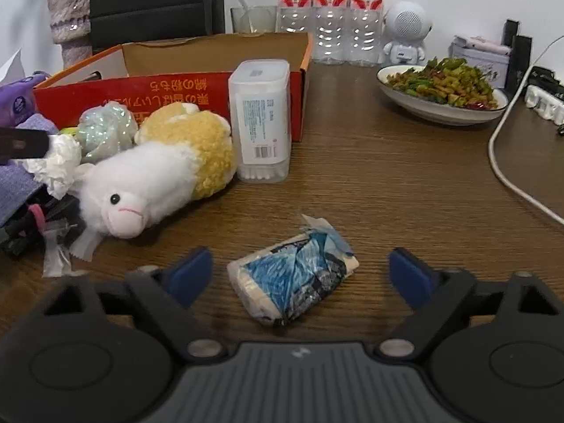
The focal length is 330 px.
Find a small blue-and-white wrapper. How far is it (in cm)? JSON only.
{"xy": [277, 281], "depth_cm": 16.0}
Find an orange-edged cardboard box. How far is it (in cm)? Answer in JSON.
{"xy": [165, 76], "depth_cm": 27.7}
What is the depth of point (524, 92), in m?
0.49
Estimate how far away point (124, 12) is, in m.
0.49
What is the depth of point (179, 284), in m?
0.10
